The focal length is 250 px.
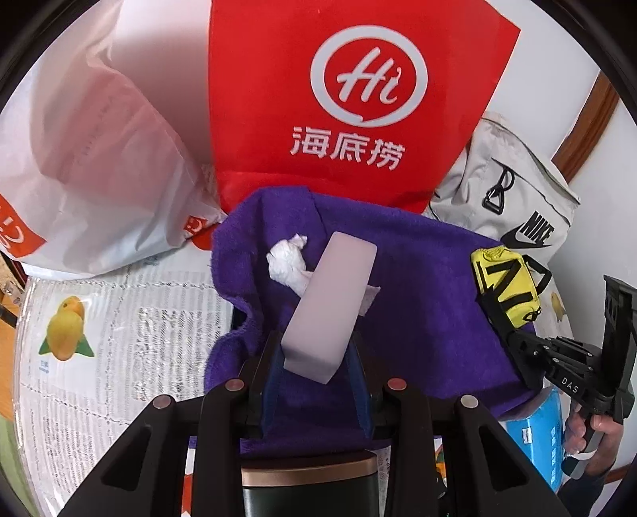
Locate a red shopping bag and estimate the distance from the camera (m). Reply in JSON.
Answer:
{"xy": [358, 99], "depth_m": 0.141}

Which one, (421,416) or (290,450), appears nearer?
(421,416)

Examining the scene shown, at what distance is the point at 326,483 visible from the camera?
89 millimetres

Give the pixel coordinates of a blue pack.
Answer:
[537, 434]

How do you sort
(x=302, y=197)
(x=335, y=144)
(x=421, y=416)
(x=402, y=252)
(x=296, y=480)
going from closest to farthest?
(x=421, y=416), (x=296, y=480), (x=335, y=144), (x=302, y=197), (x=402, y=252)

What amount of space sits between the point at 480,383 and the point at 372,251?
0.643ft

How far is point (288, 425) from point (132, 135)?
21.7 cm

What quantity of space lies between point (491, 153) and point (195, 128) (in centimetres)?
35.3

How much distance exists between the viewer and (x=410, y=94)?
134 millimetres

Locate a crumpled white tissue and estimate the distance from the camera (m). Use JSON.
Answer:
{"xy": [286, 263], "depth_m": 0.191}

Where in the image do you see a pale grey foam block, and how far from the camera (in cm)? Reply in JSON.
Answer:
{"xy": [330, 302], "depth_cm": 11.5}

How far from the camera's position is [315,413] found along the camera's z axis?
0.156 metres

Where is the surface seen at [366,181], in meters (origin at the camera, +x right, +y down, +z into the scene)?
(0.049, -0.089, 0.214)

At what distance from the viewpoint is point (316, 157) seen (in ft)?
0.620

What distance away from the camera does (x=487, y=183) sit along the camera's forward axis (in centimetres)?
23.4

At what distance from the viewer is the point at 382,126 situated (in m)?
0.162

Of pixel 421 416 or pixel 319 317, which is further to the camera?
pixel 319 317

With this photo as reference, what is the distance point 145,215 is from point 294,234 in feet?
0.418

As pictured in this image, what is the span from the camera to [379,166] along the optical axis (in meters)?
0.197

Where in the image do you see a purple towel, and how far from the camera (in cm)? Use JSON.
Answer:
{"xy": [418, 286], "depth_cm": 23.4}

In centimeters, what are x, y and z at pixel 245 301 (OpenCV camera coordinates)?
(-4.3, 1.5, 14.9)

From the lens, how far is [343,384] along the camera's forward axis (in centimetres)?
17.1

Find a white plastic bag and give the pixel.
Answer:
[99, 159]
